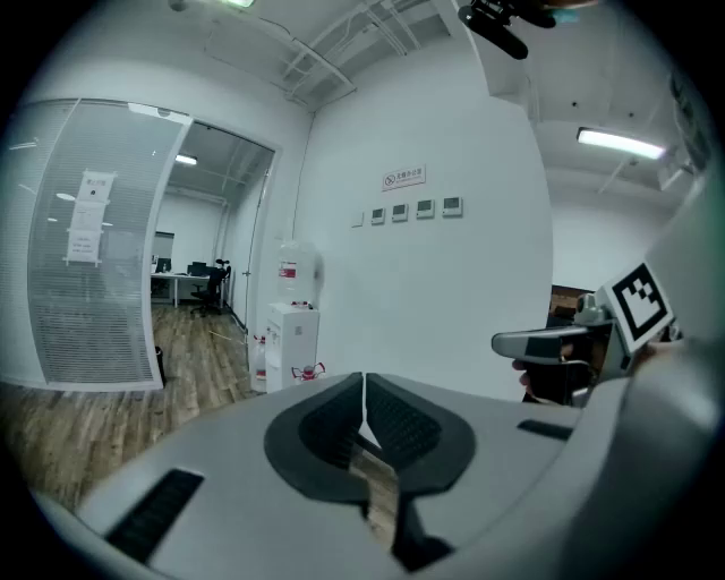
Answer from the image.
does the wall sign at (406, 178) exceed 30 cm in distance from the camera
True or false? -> true
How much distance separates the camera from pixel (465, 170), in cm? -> about 62.2 cm
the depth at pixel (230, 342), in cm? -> about 214.2 cm
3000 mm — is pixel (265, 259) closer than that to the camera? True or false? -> true
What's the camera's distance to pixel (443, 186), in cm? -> about 69.1 cm
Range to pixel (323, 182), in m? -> about 1.279 m
